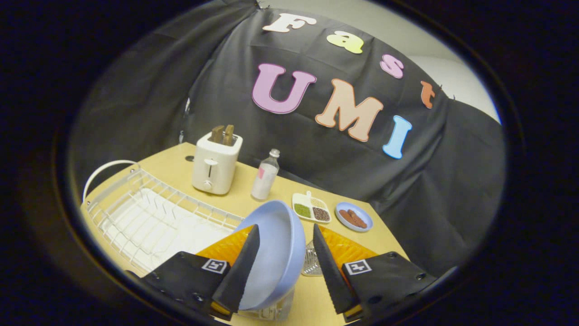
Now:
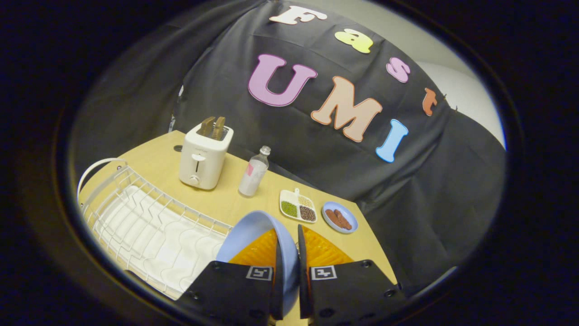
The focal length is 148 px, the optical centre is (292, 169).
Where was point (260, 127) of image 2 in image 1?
[268, 135]
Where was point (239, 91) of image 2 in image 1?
[244, 101]
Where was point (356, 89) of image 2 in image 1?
[355, 89]
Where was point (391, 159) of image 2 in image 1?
[398, 155]
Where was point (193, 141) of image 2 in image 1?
[204, 146]
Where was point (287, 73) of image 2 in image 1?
[288, 80]
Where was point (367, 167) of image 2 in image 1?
[376, 166]
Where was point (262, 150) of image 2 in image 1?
[271, 153]
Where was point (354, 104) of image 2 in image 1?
[356, 104]
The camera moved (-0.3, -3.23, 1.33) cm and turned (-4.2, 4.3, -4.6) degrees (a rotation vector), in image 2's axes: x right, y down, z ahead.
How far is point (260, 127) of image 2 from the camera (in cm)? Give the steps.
Same point in image 1: (268, 135)
Lens distortion: too large to triangulate
Depth ≈ 75.7 cm
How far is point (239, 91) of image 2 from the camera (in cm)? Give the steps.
Same point in image 1: (244, 101)
Lens distortion: too large to triangulate
Depth ≈ 64.9 cm
